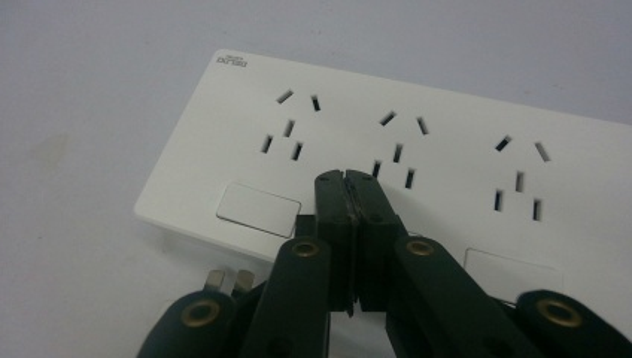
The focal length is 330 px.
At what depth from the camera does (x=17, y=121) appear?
17.7 cm

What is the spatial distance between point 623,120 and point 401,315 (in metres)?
0.156

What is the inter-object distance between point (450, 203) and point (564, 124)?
2.21 inches

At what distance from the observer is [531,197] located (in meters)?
0.113

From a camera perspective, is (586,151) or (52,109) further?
(52,109)

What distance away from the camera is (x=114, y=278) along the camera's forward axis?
0.458 ft

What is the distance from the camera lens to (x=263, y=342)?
1.96 inches

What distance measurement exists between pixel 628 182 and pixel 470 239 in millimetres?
60

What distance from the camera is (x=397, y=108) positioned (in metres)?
0.132

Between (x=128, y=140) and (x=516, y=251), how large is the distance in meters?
0.179

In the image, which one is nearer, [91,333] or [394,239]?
[394,239]

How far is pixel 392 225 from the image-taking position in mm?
75

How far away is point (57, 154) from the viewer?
0.166 meters

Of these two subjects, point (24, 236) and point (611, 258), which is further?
point (24, 236)

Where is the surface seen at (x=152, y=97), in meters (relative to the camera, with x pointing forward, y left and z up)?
(0.176, 0.089, 0.044)

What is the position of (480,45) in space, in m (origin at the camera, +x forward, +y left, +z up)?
(0.171, -0.088, 0.071)

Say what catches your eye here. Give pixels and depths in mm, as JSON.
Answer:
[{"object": "power strip", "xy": [447, 160], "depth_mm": 121}]

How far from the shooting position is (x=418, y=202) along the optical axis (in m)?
0.116
